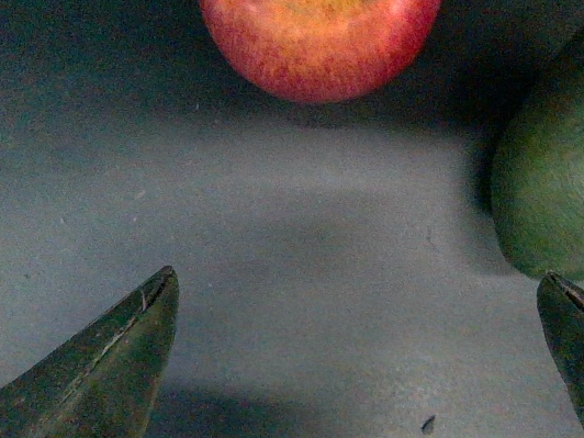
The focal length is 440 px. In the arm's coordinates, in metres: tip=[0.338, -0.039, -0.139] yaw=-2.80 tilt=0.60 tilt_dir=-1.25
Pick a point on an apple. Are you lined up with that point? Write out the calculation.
Apple: at (317, 7)
Going straight down, the gripper lands at: (336, 255)
Error right in the image: about -0.009 m
Error up in the image: about 0.069 m
Image right, in the arm's axes = (cos(yaw), sin(yaw)) = (cos(-2.80), sin(-2.80)) = (-0.942, -0.335)
Image up, in the arm's axes = (-sin(yaw), cos(yaw)) = (0.335, -0.942)
Move = error right * image right + error up * image up = -0.009 * (-0.942, -0.335) + 0.069 * (0.335, -0.942) = (0.032, -0.062) m
New position = tip + move = (0.338, -0.039) + (0.032, -0.062) = (0.370, -0.101) m
Length of the move = sqrt(0.032^2 + (-0.062)^2) = 0.070 m
Lined up (within 0.02 m)? 0.070 >= 0.02, so no
